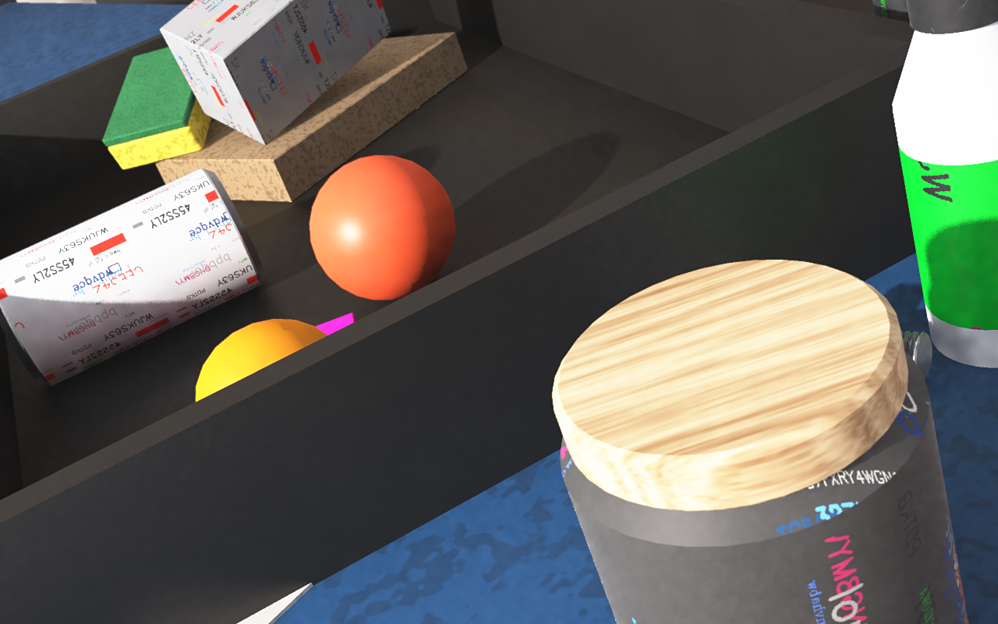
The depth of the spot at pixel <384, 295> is 21.3 inches.
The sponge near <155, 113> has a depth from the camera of 29.8 inches.
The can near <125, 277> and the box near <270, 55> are 7.5 inches apart.
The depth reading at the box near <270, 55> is 27.6 inches.
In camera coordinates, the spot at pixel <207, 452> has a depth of 14.7 inches.
